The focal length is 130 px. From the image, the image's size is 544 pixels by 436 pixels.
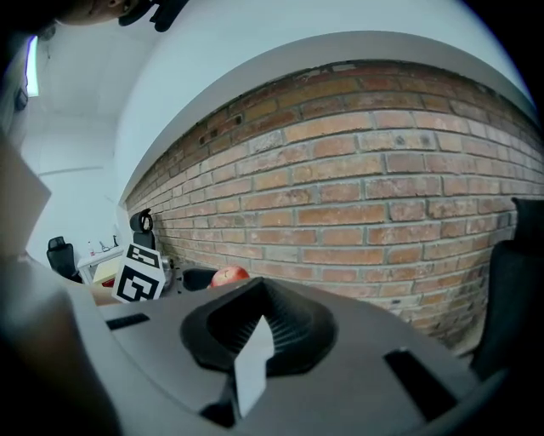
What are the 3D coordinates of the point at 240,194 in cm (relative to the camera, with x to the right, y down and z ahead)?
(-10.5, -7.3, 41.3)

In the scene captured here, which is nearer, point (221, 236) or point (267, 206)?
point (267, 206)

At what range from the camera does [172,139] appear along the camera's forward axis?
0.42m

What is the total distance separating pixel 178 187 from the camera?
0.55 m

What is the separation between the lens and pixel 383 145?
0.735 feet

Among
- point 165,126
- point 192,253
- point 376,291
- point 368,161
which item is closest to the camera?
point 368,161

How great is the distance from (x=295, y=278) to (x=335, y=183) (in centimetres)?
30.2

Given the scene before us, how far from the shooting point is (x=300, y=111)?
284 mm

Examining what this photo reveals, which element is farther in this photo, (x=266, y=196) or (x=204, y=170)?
(x=204, y=170)

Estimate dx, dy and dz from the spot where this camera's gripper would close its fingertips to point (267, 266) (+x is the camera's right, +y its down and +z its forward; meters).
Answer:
(-0.009, 0.114, 0.312)

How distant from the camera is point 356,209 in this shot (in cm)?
28.1

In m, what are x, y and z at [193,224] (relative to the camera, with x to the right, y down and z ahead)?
(-0.368, 0.035, 0.546)

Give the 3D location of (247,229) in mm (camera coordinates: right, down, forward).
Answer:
(-81, 42, 423)

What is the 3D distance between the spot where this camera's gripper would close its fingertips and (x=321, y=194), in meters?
0.27

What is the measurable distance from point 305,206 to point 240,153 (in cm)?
26.3

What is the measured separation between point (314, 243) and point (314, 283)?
0.14 meters

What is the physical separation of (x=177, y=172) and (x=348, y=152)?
0.71 m

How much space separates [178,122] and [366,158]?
1.936 ft

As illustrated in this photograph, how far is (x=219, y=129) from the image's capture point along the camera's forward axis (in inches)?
15.46

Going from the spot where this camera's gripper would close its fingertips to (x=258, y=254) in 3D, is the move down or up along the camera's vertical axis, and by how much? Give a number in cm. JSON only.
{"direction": "down", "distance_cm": 7.3}

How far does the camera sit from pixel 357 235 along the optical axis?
11.41 inches

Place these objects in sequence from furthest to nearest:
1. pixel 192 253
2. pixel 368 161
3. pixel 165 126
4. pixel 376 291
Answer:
pixel 192 253
pixel 165 126
pixel 376 291
pixel 368 161

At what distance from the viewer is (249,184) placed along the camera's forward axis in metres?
0.39

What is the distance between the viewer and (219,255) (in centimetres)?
50.7

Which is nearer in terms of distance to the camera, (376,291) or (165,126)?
(376,291)

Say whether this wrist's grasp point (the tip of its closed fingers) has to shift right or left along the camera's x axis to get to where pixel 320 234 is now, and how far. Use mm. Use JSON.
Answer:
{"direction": "right", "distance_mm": 137}

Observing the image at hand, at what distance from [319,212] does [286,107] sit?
0.31 m
